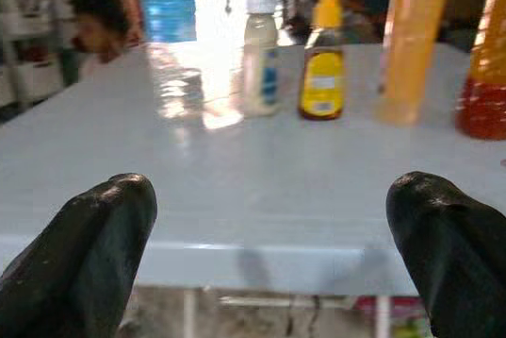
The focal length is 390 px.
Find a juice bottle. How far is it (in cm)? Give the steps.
Position in the image: (416, 4)
Edge pixels: (386, 30), (434, 41)
Span in the image = sqrt((434 - 386)^2 + (41 - 30)^2) = 49 px
Actual span ≈ 5.1 cm
Distance = focal length * actual span / span in the image = 390 * 5.1 / 49 = 40.6 cm
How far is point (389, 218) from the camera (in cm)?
10.2
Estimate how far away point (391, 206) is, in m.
0.10
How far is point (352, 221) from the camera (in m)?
0.28
